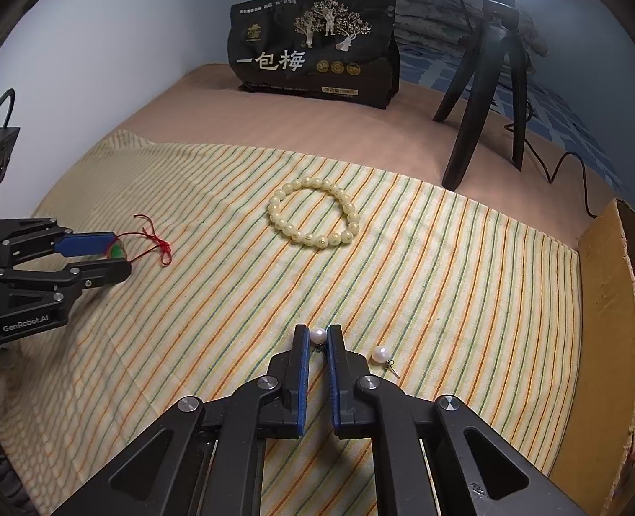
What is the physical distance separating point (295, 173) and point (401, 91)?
0.240 m

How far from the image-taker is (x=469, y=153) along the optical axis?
6.63 inches

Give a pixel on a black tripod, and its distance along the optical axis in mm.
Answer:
[486,88], 132 mm

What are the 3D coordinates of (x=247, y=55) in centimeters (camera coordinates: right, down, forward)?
(-9.5, -27.9, 26.4)

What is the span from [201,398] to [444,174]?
0.233 m

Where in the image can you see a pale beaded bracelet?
(313, 216)

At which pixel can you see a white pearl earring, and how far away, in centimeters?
(318,335), 11.6 centimeters

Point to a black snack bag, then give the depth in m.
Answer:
[315, 50], 0.232 m

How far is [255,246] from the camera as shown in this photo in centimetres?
15.2

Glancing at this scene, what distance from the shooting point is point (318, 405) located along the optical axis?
0.334 feet

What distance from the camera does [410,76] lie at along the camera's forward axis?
1.212 ft

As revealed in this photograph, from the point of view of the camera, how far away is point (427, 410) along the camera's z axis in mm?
66

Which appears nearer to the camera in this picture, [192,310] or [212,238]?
[192,310]

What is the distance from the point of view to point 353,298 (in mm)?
130

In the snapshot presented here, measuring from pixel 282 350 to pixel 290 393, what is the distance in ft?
0.149

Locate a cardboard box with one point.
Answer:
(608, 323)

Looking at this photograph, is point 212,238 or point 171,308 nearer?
point 171,308

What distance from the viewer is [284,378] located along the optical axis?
0.269ft

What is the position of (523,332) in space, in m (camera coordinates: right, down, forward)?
(0.119, 0.042, 0.109)

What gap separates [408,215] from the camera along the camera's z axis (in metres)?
0.158

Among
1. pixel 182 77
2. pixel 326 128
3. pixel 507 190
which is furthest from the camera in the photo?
pixel 182 77

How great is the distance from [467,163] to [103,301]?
29.8 cm
